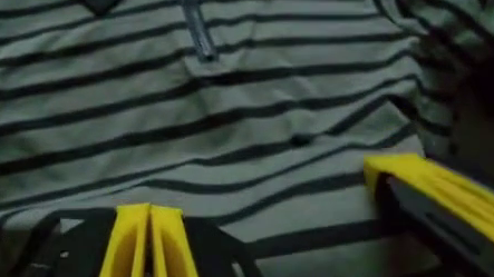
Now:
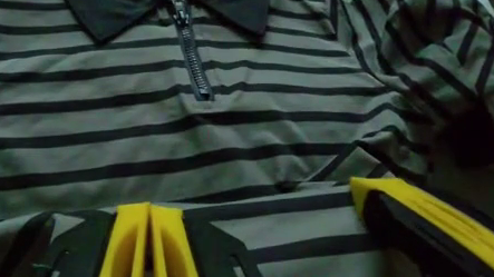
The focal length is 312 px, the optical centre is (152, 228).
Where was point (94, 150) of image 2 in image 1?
[103, 123]
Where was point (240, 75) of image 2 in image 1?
[245, 30]
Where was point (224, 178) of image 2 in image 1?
[234, 138]
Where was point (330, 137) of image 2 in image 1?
[345, 89]
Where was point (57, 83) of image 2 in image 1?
[61, 61]
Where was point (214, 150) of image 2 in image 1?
[222, 112]
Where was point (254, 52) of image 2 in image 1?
[261, 4]
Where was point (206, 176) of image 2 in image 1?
[215, 138]
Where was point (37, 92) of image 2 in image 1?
[43, 73]
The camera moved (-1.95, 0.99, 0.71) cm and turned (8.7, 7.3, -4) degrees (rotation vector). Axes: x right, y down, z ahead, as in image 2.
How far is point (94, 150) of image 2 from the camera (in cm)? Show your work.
Match in image 1: (103, 123)
Lens distortion: small
Corrected for the turn = (103, 123) rotated by (-8.7, -7.3, 4) degrees = (70, 167)
Shift in x = 70 - 94 = -24 px
Pixels from centre = 70 - 152 = -82 px
Depth = (focal length × move right - pixels from centre × move ahead) / shift = (312 × (-1.95) - (-82) × 0.71) / (-24) = (-608.4 - (-58.22)) / (-24) = -550.18 / (-24) = 22.9 cm
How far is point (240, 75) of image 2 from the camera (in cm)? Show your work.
Match in image 1: (245, 30)
Lens distortion: too large to triangulate
Depth by eye ≈ 25.2 cm
